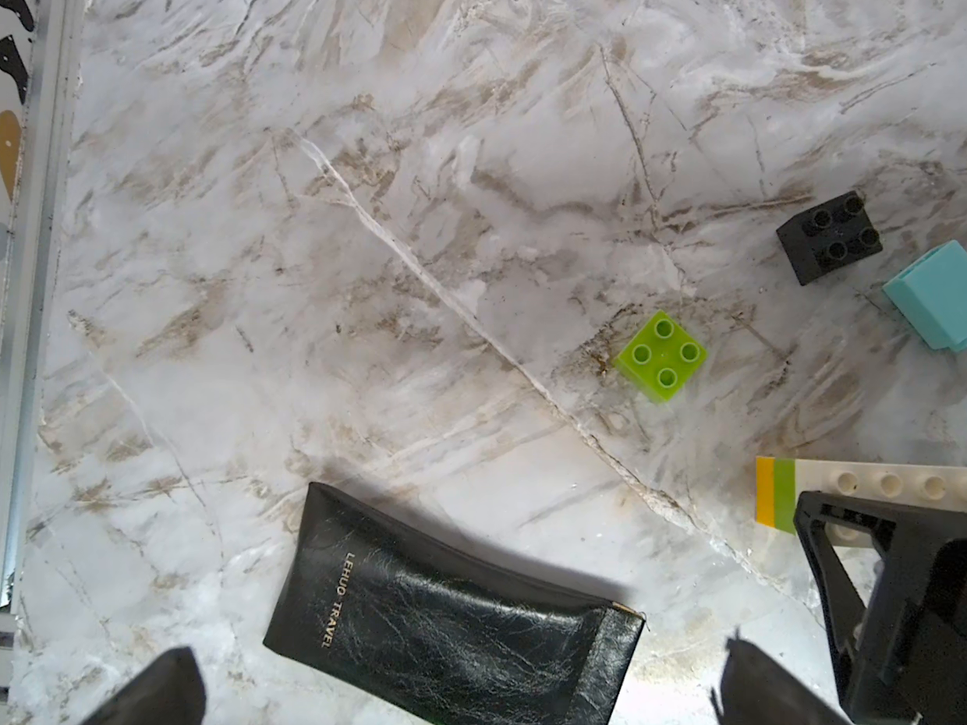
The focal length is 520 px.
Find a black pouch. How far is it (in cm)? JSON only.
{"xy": [451, 641], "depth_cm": 25.5}
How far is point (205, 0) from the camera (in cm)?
32.3
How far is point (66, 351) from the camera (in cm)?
31.0
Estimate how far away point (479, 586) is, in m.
0.255
